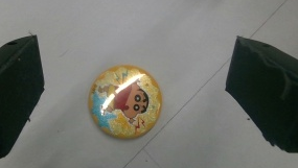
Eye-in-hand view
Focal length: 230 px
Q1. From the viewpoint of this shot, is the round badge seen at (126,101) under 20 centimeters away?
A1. Yes.

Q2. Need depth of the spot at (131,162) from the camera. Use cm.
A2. Approximately 13.3 centimeters.

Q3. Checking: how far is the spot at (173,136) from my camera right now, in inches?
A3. Approximately 5.5 inches.

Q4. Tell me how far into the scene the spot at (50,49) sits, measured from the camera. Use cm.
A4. Approximately 13.8 centimeters.

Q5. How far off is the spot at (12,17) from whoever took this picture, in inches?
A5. Approximately 5.5 inches.

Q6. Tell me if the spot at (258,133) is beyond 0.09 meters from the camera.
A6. Yes.

